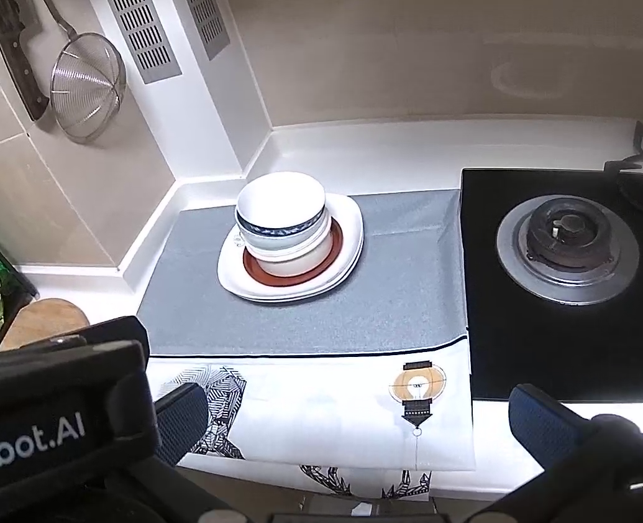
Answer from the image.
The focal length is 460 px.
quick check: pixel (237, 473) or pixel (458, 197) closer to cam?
Pixel (237, 473).
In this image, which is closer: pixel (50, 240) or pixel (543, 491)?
Pixel (543, 491) is closest.
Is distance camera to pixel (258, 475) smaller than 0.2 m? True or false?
false
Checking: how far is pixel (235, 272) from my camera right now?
Around 0.675 m.
